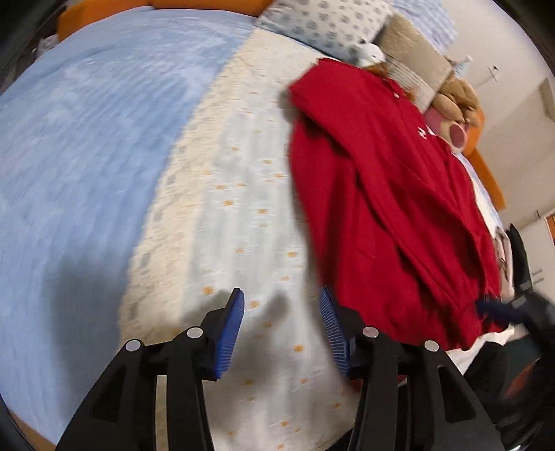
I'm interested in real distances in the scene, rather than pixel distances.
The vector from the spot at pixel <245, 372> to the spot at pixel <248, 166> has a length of sixteen centimetres.
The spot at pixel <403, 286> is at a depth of eighteen centimetres.
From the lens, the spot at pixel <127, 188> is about twelve centimetres away.
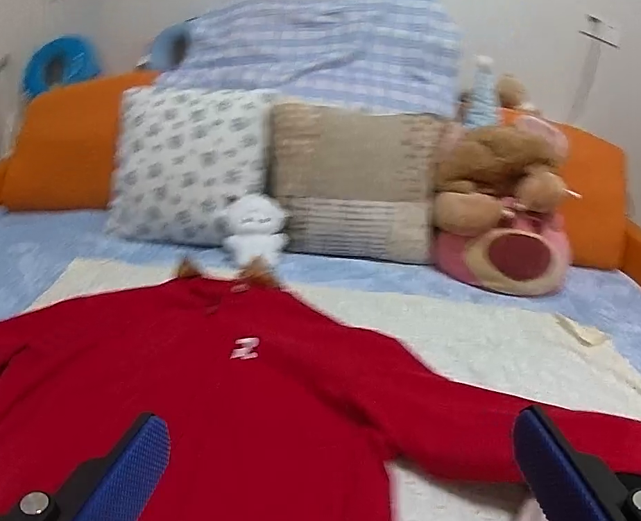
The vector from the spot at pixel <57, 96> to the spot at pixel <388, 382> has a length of one hundred thirty-three centimetres.
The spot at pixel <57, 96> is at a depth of one hundred fourteen centimetres.
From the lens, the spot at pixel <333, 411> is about fifty-one centimetres away.
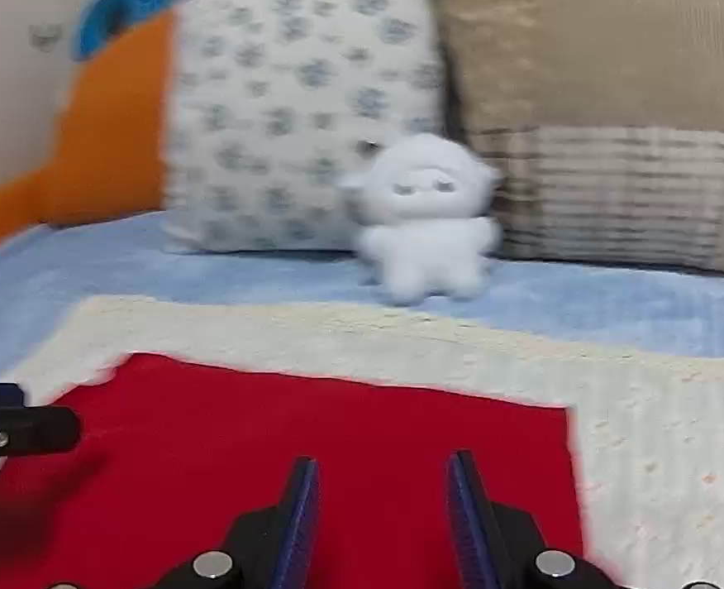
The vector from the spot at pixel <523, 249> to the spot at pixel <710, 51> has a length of twenty-nine centimetres.
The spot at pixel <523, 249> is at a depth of fifty-two centimetres.
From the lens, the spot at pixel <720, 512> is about twenty-one centimetres away.
